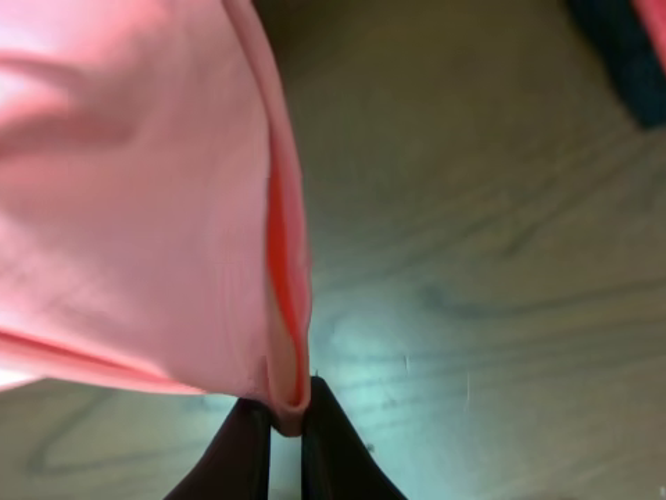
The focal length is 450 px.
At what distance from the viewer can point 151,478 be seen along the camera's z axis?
318mm

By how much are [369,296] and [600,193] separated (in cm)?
13.9

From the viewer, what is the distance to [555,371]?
0.989ft

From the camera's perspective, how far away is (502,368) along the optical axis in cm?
29.9

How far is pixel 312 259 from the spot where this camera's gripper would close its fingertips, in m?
0.178

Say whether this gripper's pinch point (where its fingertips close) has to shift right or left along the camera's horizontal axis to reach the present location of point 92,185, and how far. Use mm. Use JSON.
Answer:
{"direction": "left", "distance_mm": 121}

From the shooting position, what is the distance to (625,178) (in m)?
0.262

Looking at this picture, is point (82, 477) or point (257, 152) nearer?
point (257, 152)

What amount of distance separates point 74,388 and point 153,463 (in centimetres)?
7.9

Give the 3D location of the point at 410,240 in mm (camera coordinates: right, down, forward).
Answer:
(44, -5, 268)

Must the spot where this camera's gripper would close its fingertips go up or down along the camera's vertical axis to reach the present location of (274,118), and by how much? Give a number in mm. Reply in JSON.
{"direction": "up", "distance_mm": 103}

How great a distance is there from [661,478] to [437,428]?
0.159 meters

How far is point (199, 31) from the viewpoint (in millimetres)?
217

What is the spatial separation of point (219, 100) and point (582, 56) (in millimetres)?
186

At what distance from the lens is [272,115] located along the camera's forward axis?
23.3 centimetres

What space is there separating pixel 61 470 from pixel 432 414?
272mm

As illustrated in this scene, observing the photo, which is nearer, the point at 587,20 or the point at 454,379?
the point at 587,20

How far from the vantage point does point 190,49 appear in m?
0.219

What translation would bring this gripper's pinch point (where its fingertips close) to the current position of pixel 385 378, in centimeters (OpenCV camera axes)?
(4.3, 4.9, 20.4)

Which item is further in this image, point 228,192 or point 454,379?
point 454,379

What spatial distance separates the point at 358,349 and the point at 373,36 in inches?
7.15

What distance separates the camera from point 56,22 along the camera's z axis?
0.682ft

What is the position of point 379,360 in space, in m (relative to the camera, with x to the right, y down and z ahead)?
(0.029, 0.071, 0.293)

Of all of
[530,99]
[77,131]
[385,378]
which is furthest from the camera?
[385,378]

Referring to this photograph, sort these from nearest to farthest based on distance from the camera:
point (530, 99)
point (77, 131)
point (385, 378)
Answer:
point (77, 131)
point (530, 99)
point (385, 378)

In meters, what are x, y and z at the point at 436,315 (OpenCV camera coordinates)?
(0.063, 0.041, 0.285)

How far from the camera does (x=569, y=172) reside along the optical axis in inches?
10.23
